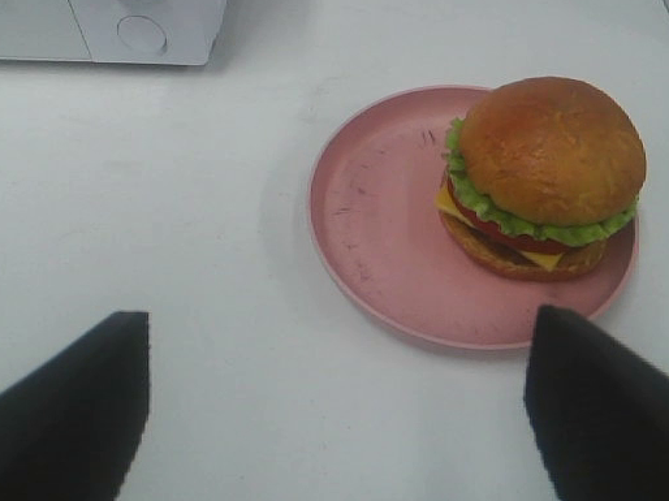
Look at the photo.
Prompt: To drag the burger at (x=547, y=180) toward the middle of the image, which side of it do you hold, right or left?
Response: left

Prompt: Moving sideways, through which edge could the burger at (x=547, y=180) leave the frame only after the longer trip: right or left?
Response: left

